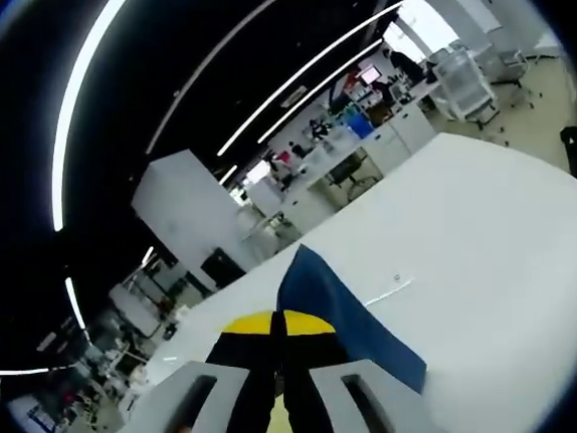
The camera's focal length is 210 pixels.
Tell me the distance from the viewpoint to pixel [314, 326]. Pixel [314, 326] sits about 8.7 cm away.
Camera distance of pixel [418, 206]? I'd say 53.7 cm.
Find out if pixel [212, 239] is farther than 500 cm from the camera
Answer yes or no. No.
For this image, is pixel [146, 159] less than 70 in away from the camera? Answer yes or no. No.
